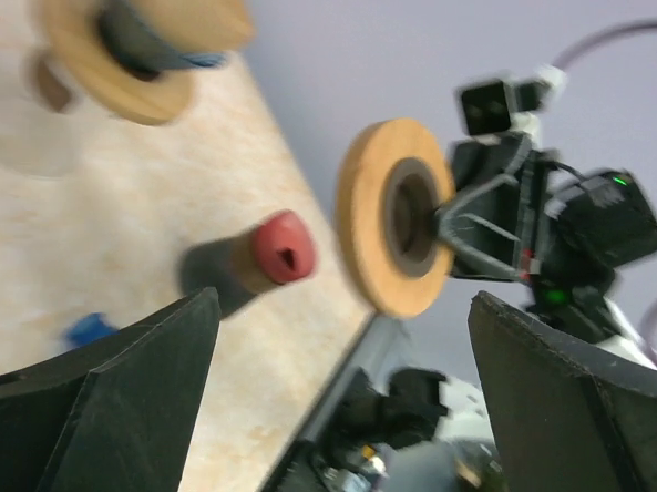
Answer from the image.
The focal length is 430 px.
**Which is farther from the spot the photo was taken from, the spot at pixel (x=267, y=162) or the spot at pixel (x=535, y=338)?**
the spot at pixel (x=267, y=162)

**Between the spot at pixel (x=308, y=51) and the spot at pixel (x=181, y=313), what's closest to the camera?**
the spot at pixel (x=181, y=313)

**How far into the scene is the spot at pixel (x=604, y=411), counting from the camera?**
7.0 centimeters

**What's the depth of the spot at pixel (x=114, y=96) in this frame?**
29.0 centimeters

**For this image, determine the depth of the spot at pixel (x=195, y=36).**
26.9 centimeters

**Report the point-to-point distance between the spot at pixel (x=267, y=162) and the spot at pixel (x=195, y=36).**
42.4 centimeters

